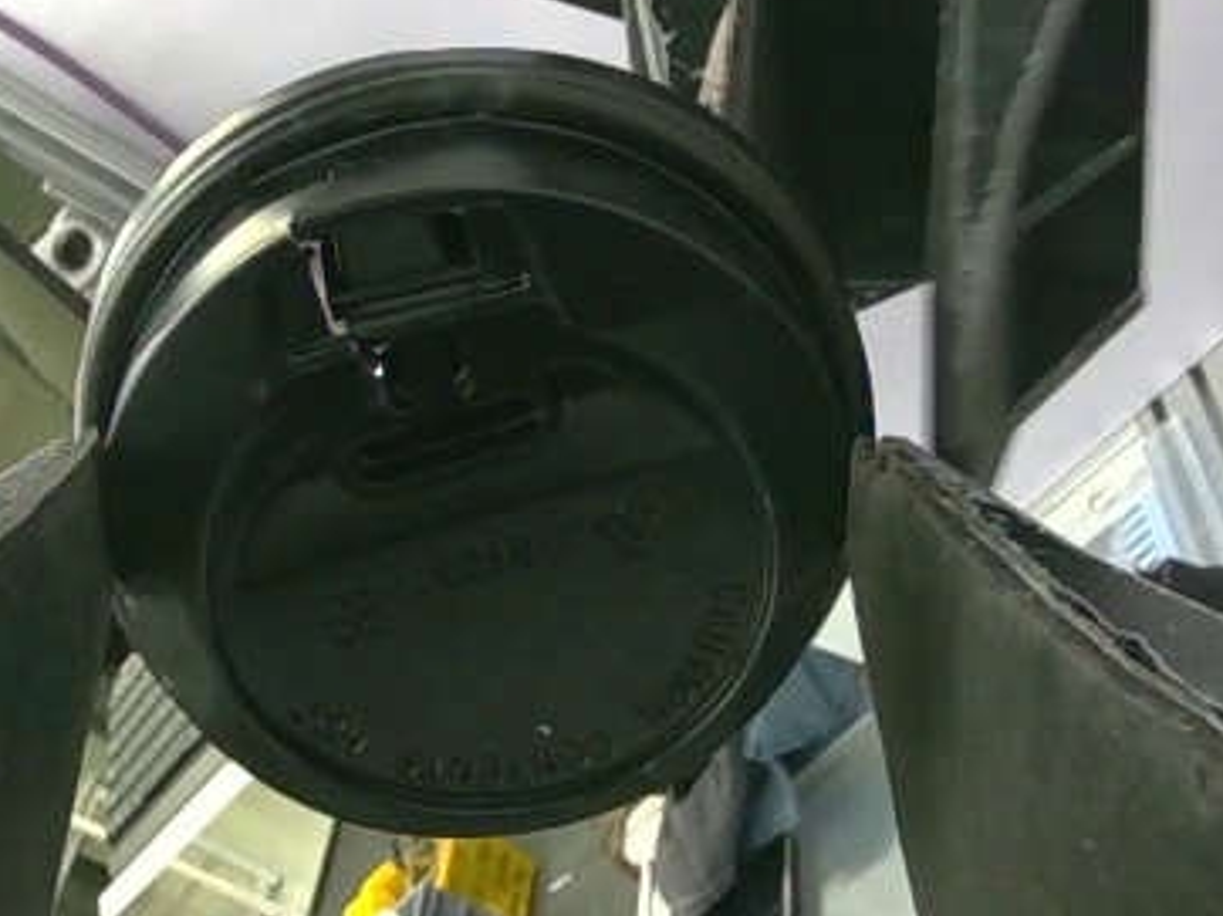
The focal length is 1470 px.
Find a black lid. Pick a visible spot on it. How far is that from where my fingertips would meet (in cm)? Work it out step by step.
Where the fingertips would meet: pixel (480, 467), depth ≈ 15.0 cm
Black lid: pixel (478, 390), depth ≈ 13.9 cm
Ahead = object depth - fingertip depth = 13.9 - 15.0 = -1.1 cm
Right of the fingertips ≈ 0.0 cm
Down from the fingertips ≈ -0.8 cm
Total distance = √(ahead² + right² + down²) = √((-1.1)² + 0.0² + (-0.8)²) = 1.4 cm
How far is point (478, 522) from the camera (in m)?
0.145
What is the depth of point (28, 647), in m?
0.117
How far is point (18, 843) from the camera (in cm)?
11.5
